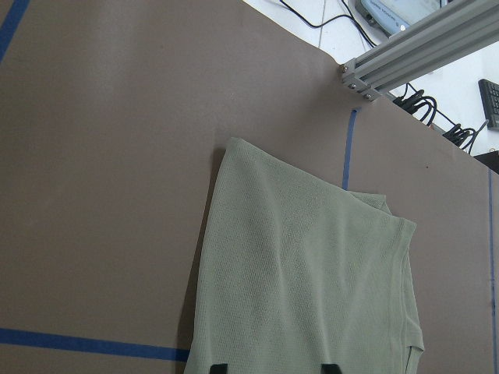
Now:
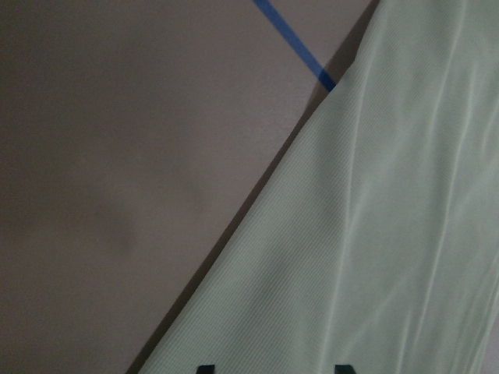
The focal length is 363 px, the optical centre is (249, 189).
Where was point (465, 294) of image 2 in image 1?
out of view
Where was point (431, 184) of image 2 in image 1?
[314, 342]
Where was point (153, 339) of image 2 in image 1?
out of view
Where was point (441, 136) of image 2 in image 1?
[307, 297]
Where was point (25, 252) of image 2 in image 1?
out of view
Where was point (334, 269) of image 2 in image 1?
out of view
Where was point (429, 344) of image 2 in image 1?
out of view
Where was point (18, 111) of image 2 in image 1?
out of view
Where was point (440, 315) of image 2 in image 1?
out of view
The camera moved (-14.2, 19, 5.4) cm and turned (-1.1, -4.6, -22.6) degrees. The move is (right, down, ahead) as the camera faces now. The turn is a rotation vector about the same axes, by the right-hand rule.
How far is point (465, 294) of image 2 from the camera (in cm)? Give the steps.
Same point in image 1: out of view, so can't triangulate
Depth by eye ≈ 39.2 cm
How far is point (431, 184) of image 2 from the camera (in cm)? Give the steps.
Same point in image 1: (314, 342)
Lens distortion: small
Without the rotation = (314, 342) rotated by (1.1, 4.6, 22.6) degrees = (280, 354)
Parallax in y = 354 − 184 = 170 px
Pixels from centre = 354 − 189 = 165 px
Depth = (focal length × move down − pixels from centre × move ahead) / parallax = (363 × 19 − 165 × 5.4) / 170 = (6897 − 891) / 170 = 6006 / 170 = 35.3 cm
